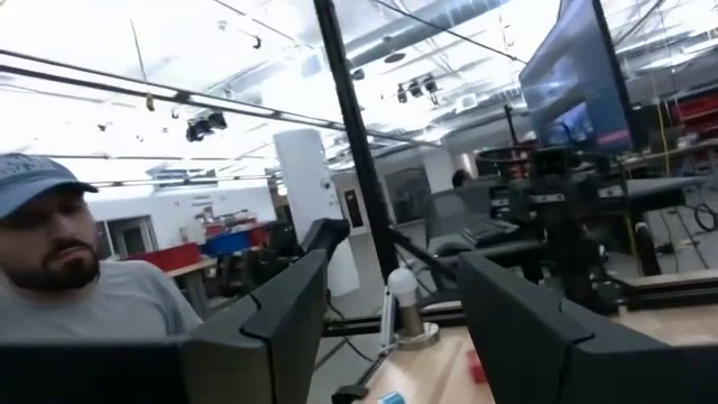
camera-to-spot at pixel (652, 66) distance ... 4.26 meters.
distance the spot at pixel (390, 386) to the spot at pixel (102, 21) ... 3.75 meters.
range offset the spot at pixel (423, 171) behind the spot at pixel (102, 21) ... 1.88 meters.
